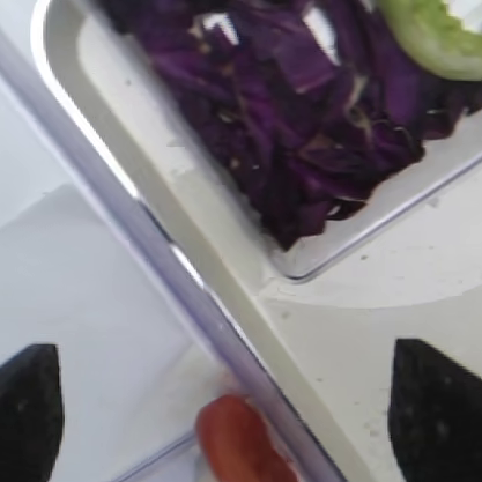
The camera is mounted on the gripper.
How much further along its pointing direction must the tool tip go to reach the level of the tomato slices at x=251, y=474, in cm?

6.7 centimeters.

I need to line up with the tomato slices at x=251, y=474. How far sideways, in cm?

Right by 1.0 centimeters.

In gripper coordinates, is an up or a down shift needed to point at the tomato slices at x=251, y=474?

Down.

